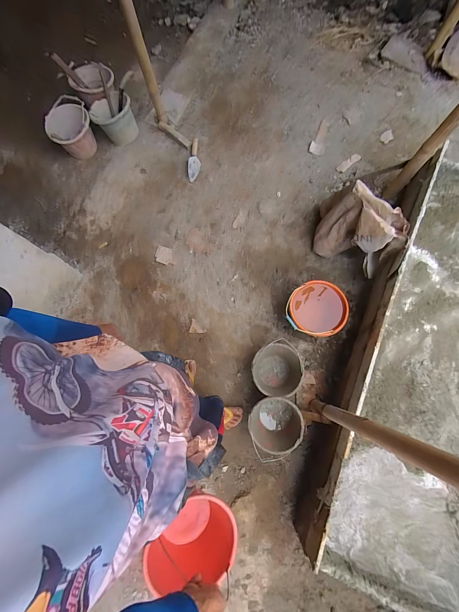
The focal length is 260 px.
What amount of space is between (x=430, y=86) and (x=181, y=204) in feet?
6.320

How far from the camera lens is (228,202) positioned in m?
1.622

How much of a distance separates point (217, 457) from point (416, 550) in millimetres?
1194

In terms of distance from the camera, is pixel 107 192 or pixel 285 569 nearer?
pixel 285 569

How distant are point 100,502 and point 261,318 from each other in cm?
124.5

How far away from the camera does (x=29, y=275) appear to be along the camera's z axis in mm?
1246

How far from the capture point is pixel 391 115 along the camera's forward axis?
5.740 feet

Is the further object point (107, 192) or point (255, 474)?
point (107, 192)

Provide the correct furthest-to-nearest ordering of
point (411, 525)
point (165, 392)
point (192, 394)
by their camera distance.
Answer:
1. point (411, 525)
2. point (192, 394)
3. point (165, 392)

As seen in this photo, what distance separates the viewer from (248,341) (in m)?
1.396

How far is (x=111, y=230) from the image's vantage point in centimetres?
163.1

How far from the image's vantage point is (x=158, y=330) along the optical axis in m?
1.451

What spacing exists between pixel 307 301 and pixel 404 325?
56.4 centimetres

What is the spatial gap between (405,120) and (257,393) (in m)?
2.014

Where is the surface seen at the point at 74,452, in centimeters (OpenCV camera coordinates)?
(-12.8, 12.0, 21.5)

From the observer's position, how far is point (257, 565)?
43.60 inches

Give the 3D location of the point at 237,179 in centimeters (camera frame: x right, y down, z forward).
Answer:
(5.1, -79.0, 163.0)

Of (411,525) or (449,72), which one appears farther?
(449,72)

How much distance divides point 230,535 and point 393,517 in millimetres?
827

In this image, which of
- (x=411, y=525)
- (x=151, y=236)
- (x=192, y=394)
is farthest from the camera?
(x=151, y=236)

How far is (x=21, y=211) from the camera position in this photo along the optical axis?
5.919ft

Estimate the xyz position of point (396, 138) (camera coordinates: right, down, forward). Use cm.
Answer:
(107.8, -108.1, 169.0)

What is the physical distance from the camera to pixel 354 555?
1.043 metres
